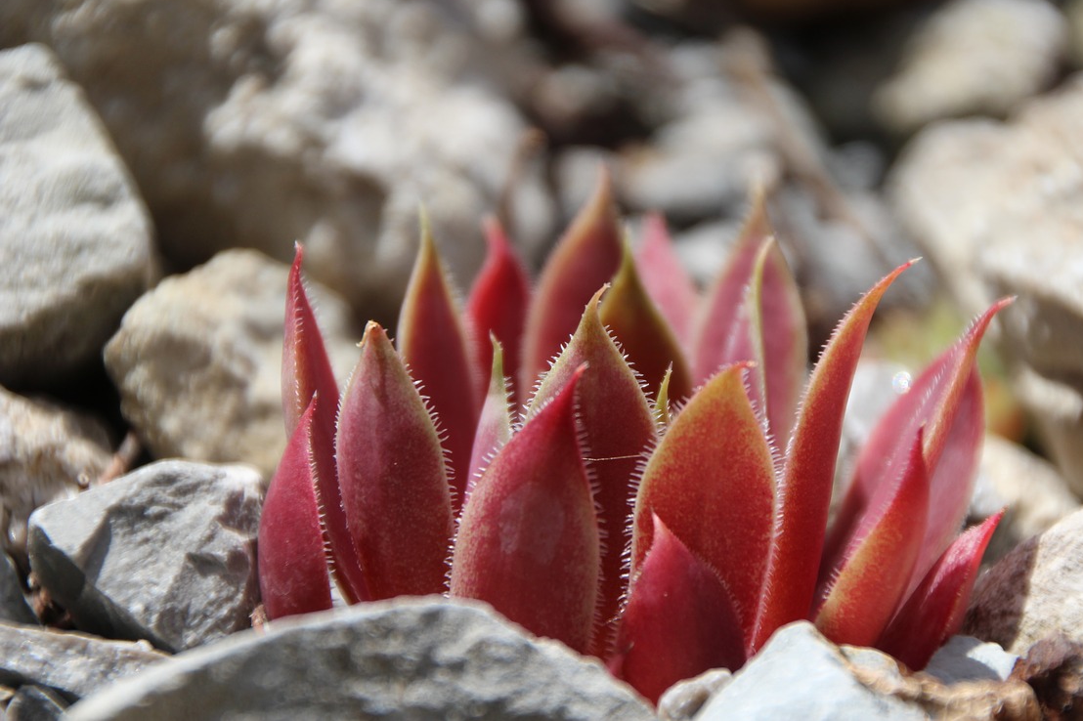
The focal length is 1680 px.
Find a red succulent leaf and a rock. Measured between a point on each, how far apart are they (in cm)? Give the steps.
Red succulent leaf: pixel (812, 472), depth ≈ 12.6 cm
Rock: pixel (217, 360), depth ≈ 16.1 cm
Offset across the image ≈ 5.4 cm
Depth offset = 16.1 - 12.6 = 3.5 cm
Total distance = √(offset across the image² + depth offset²) = √(5.4² + 3.5²) = 6.4 cm
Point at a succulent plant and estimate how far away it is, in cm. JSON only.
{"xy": [625, 459], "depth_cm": 13.0}
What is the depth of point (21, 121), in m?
0.159
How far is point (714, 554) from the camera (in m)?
0.126
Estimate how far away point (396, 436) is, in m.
0.125
